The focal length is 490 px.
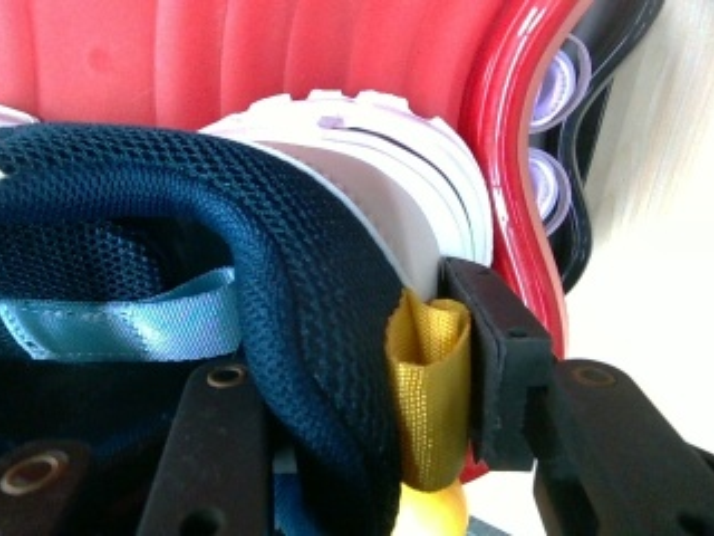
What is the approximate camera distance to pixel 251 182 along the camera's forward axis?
7.9cm

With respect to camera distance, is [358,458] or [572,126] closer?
[358,458]

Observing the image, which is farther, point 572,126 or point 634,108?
point 634,108

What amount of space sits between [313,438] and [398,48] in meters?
0.118

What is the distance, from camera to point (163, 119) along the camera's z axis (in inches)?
5.50

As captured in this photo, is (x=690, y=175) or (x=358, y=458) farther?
(x=690, y=175)

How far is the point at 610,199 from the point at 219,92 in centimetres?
37.5

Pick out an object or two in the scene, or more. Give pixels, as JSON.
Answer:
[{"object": "navy mesh sneaker", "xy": [199, 257]}]

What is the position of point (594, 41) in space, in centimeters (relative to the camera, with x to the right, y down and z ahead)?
(14.6, -14.0, 30.3)

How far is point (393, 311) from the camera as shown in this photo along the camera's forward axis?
0.082 metres

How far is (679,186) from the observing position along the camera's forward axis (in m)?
0.390

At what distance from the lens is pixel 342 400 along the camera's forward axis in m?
0.071

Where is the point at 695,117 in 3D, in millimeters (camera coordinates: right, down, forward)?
(256, -114, 376)

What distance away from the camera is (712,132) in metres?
0.373

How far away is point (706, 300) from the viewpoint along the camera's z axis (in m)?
0.401

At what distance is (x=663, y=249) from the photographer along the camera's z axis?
0.405m

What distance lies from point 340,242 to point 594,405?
0.044 metres

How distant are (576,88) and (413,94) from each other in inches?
7.57
